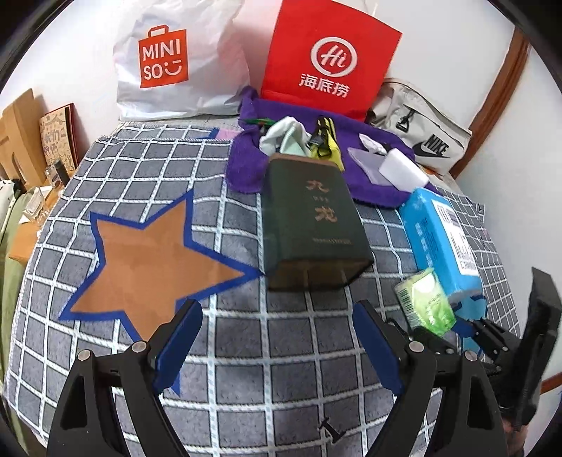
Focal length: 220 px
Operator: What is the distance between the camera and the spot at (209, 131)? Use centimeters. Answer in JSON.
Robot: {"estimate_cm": 29.7}
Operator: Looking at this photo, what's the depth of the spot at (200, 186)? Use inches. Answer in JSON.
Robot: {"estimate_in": 9.1}
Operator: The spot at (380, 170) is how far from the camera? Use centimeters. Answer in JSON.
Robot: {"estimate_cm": 33.2}
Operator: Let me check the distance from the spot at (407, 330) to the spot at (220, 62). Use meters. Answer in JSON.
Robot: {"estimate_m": 0.422}
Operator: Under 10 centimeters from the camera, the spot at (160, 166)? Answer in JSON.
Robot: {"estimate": false}
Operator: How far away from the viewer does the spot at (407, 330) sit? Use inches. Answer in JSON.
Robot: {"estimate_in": 7.3}
